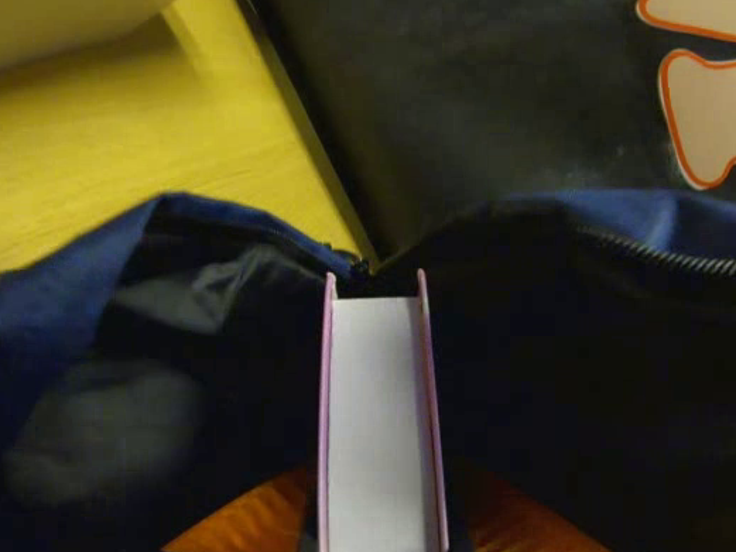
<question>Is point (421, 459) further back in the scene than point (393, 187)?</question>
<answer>no</answer>
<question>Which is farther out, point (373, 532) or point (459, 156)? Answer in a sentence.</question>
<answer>Given point (373, 532) and point (459, 156), the farther one from the lens is point (459, 156).</answer>
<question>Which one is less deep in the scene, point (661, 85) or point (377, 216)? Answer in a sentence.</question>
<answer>Out of point (661, 85) and point (377, 216), closest to the camera is point (661, 85).</answer>
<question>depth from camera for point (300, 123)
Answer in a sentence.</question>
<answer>Seen from the camera, point (300, 123) lies at a depth of 39.6 centimetres.</answer>
